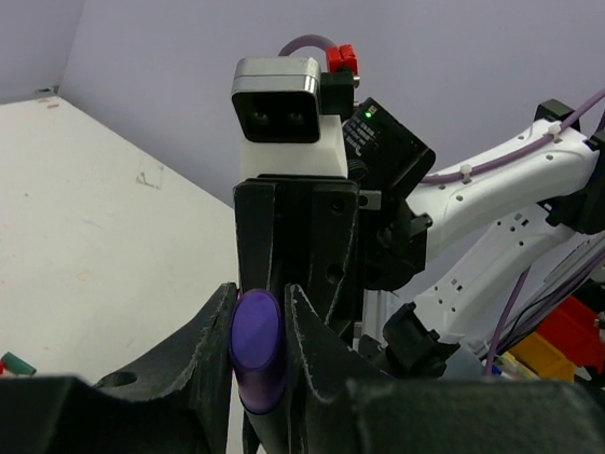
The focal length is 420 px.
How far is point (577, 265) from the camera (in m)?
0.73
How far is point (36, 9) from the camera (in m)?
0.70
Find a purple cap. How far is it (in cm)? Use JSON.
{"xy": [258, 356], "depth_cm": 11.3}
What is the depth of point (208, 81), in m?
0.80
